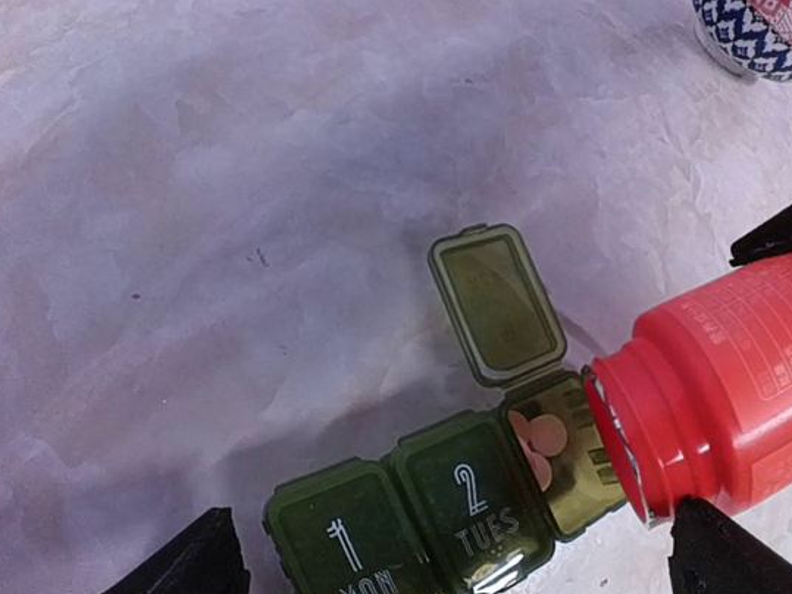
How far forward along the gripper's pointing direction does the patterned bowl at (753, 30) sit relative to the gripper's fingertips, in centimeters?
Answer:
21.2
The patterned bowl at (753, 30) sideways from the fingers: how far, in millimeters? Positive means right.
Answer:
172
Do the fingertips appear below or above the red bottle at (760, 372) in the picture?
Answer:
below
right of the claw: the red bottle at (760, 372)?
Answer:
yep
